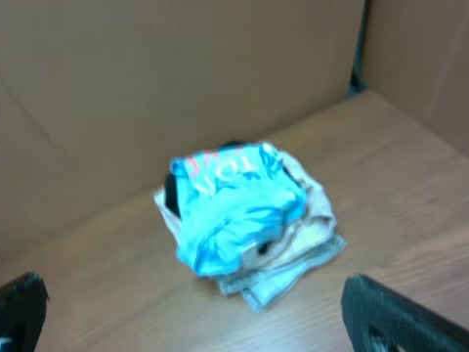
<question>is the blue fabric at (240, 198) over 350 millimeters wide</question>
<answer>no</answer>
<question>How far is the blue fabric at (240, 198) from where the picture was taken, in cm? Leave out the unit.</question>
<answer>49.5</answer>
